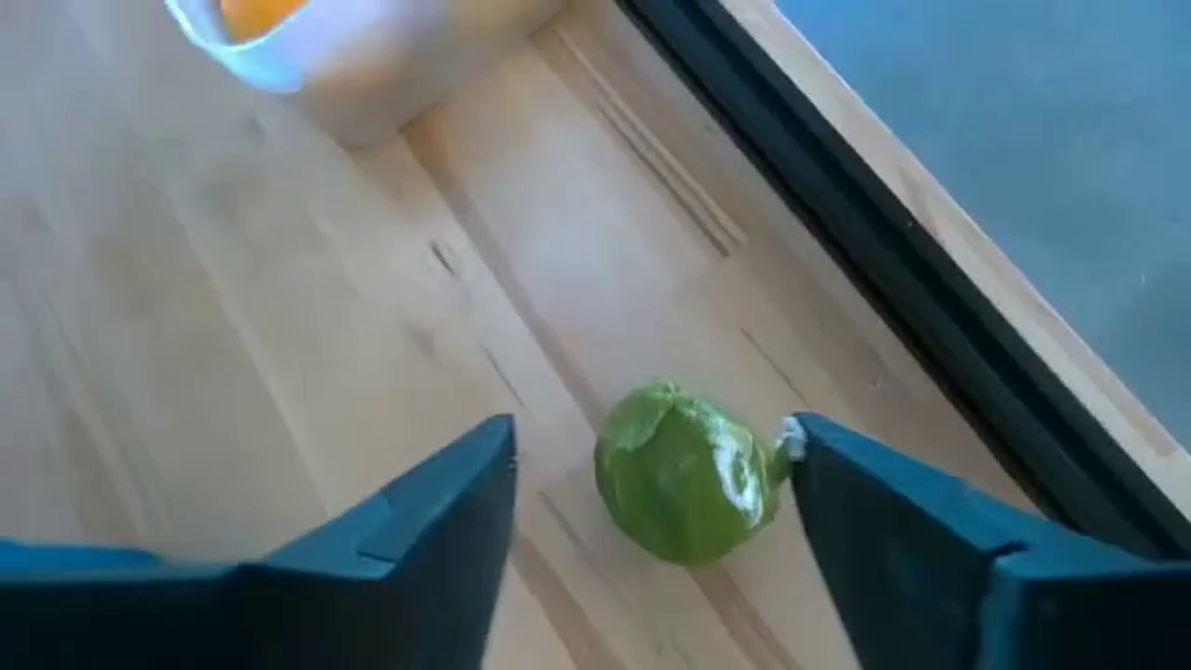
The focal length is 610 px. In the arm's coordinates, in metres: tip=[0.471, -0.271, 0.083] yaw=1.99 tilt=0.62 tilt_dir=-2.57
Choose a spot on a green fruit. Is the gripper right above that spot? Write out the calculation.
Green fruit: pixel (685, 471)
Spot straight below the gripper: (669, 452)
Gap right in the image ≈ 0.004 m
Gap up in the image ≈ -0.004 m
Image right, in the arm's axes = (cos(yaw), sin(yaw)) = (cos(1.99), sin(1.99)) = (-0.407, 0.913)
Image up, in the arm's axes = (-sin(yaw), cos(yaw)) = (-0.913, -0.407)
Move = gap right · image right + gap up · image up = 0.004 · (-0.407, 0.913) + (-0.004) · (-0.913, -0.407) = (0.002, 0.005) m
Goal = tip + move = (0.471, -0.271) + (0.002, 0.005) = (0.473, -0.266) m
Distance to move = √(0.002² + 0.005²) = 0.005 m
Lined up (within 0.02 m)? 0.005 < 0.02, so yes
